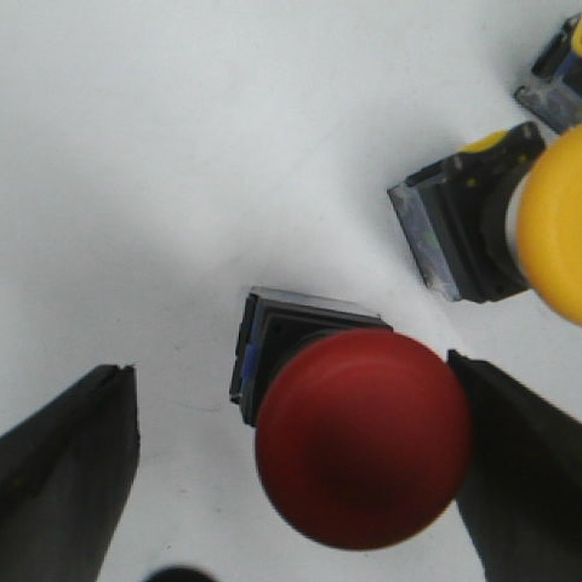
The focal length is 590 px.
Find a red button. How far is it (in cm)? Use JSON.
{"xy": [365, 423], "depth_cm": 9.9}
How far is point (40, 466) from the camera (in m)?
0.078
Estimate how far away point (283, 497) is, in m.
0.100
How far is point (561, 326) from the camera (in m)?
0.189
